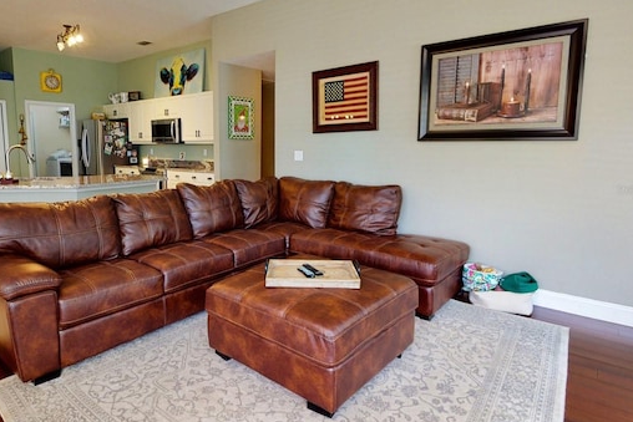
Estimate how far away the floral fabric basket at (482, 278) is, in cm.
297.7
